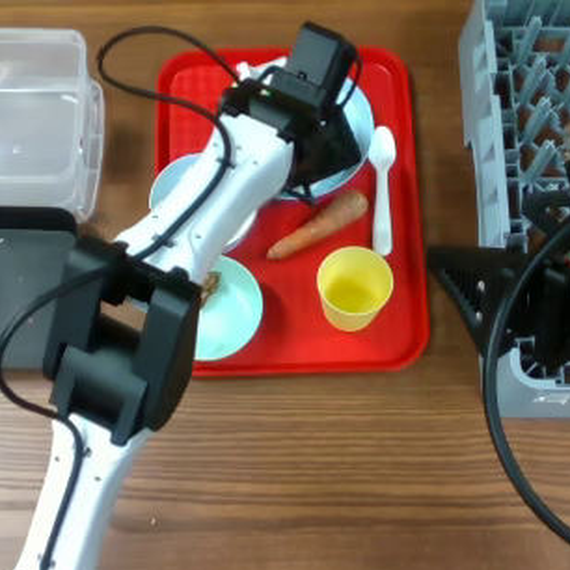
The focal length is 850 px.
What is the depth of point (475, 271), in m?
0.472
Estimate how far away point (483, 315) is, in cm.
49.8
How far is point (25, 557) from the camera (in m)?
0.659
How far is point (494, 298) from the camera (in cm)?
45.9
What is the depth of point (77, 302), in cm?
57.0
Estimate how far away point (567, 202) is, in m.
0.535
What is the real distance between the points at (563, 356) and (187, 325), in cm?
23.4
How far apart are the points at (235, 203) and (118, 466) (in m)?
0.211
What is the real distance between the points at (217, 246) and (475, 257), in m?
0.212
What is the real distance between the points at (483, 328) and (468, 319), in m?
0.017
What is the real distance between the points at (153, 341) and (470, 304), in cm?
20.6
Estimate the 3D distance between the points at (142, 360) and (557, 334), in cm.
26.7
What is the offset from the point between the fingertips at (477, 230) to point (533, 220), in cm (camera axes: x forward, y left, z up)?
1.8, -4.1, 0.8
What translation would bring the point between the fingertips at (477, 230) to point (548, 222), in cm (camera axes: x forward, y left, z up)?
1.1, -4.9, 0.6
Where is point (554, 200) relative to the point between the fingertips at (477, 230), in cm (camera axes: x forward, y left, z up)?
-0.2, -4.8, 1.9
